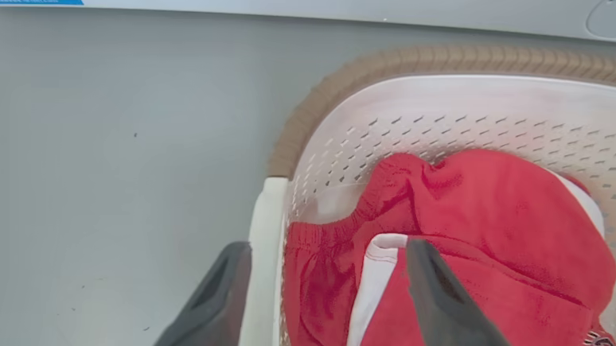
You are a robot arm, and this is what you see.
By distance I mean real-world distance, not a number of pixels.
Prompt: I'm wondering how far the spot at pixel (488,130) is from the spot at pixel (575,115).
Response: 4.9 centimeters

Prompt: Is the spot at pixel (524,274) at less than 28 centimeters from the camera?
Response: Yes

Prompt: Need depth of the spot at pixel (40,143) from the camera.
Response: 26.6 centimeters

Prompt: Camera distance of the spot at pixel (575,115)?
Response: 20.7 centimeters

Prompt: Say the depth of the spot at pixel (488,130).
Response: 21.6 centimeters

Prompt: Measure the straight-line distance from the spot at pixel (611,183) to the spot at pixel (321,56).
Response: 22.7 centimeters

